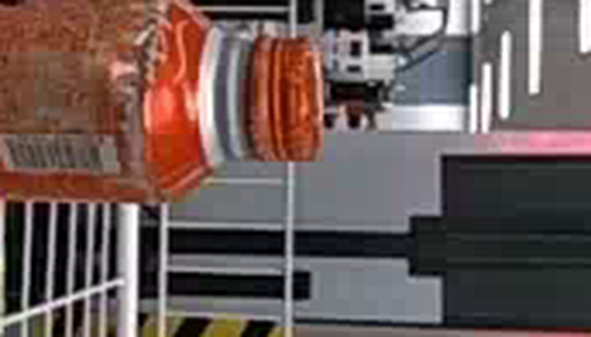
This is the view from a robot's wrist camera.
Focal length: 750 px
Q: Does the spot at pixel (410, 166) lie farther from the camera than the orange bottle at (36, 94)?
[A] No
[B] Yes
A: B
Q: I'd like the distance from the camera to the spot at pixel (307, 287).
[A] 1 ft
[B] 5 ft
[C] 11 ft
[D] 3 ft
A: B
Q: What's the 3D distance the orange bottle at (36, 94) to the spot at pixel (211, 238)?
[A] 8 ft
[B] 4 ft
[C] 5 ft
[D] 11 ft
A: B
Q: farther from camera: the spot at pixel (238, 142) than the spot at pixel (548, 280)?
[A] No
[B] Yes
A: A
